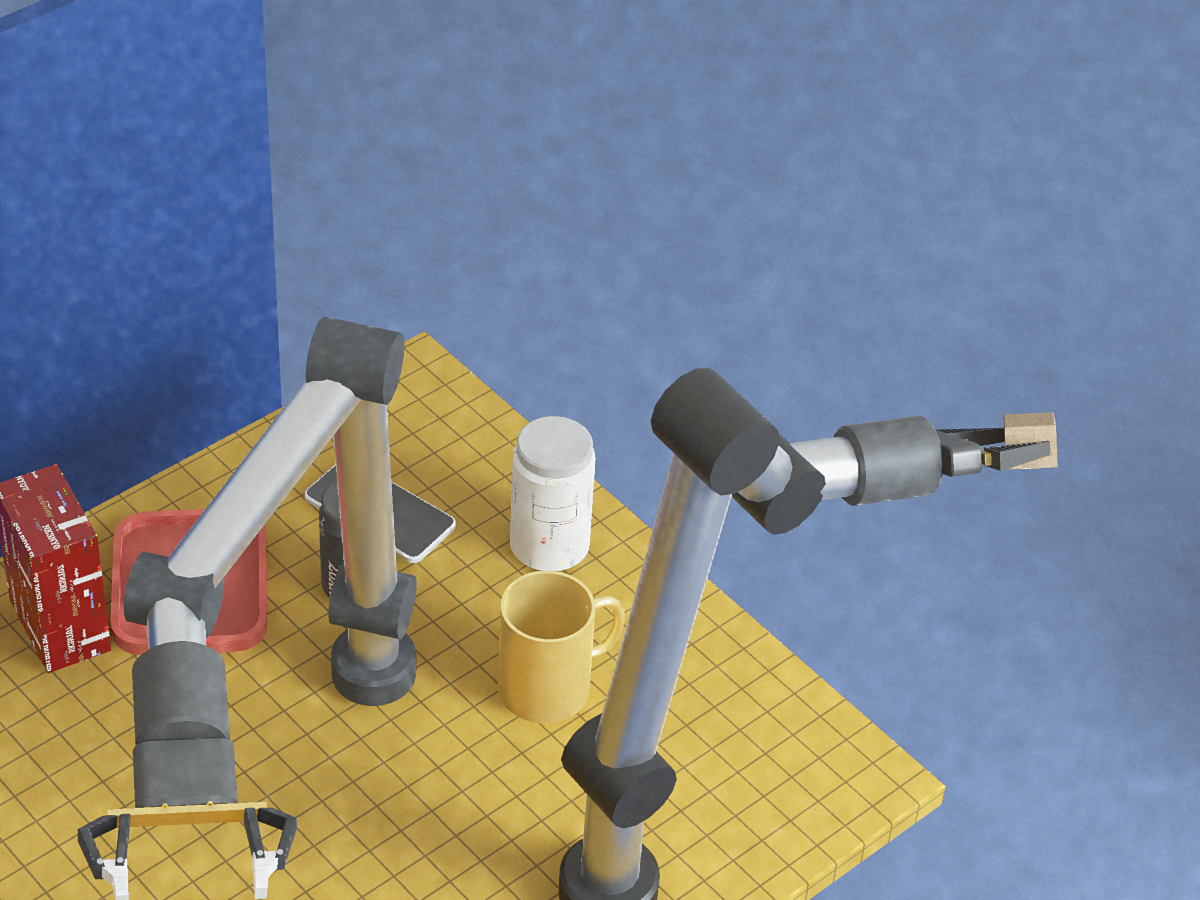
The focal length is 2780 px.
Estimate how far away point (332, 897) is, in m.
2.391
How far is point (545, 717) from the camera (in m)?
2.529
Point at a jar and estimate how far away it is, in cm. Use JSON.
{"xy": [552, 493], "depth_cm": 258.0}
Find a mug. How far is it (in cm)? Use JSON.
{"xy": [550, 645], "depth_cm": 245.7}
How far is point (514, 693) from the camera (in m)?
2.520
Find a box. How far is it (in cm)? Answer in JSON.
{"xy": [53, 568], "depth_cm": 245.7}
